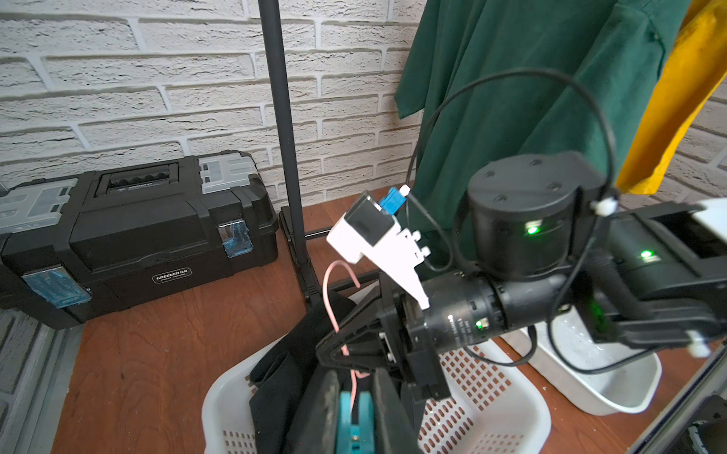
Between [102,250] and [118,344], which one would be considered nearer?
[102,250]

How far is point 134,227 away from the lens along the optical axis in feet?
1.30

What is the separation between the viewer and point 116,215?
40.2 centimetres

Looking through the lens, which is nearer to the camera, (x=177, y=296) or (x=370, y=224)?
(x=370, y=224)

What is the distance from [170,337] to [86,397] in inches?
4.78

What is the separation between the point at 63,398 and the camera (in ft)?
1.36

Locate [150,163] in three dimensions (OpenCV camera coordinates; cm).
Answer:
(-41.8, -13.3, 51.2)

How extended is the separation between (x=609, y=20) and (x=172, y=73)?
62.3 centimetres

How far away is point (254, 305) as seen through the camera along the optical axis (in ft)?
1.66

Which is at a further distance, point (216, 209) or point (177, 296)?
point (177, 296)

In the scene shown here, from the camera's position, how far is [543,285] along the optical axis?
7.28 inches

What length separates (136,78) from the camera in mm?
451

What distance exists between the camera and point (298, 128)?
628mm

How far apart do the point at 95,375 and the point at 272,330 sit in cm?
27.7

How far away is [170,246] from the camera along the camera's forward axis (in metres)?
0.44

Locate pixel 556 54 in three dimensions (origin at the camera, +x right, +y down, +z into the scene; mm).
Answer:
(216, -184, 278)

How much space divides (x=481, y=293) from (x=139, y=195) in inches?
21.16

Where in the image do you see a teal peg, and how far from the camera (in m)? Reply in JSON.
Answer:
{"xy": [353, 430], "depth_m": 0.073}
